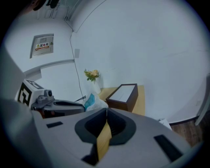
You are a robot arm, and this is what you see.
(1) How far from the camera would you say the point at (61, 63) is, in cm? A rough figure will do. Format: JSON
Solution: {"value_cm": 71}
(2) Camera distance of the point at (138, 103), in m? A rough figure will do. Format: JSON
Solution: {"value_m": 0.27}
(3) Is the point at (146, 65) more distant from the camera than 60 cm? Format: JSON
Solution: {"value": false}
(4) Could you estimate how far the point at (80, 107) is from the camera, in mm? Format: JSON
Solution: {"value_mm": 113}
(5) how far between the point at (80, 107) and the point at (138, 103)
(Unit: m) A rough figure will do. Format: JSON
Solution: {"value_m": 0.31}
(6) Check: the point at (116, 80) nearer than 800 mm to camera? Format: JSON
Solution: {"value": true}
